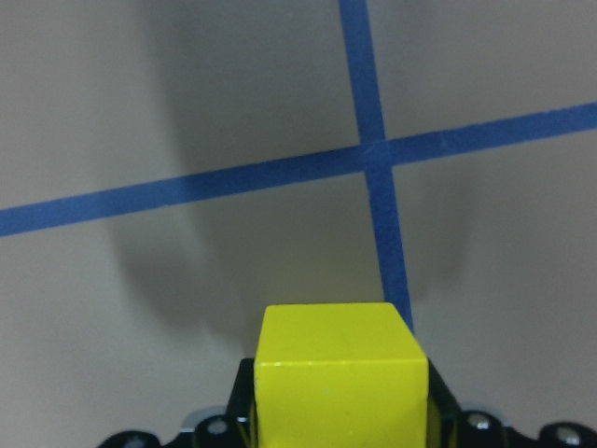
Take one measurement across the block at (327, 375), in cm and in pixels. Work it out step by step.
Real size ≈ 5.0 cm
Edge pixels: (255, 375), (427, 375)
Apparent size = 427 - 255 = 172 px
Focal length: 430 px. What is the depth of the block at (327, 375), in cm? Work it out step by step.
Distance from the camera = focal length × real size / apparent size = 430 × 5.0 / 172 = 12.5 cm
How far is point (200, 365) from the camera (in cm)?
17.4
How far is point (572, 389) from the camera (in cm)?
18.1
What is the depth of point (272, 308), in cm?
16.6
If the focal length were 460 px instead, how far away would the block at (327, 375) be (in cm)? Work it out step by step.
Distance from the camera = focal length × real size / apparent size = 460 × 5.0 / 172 = 13.4 cm
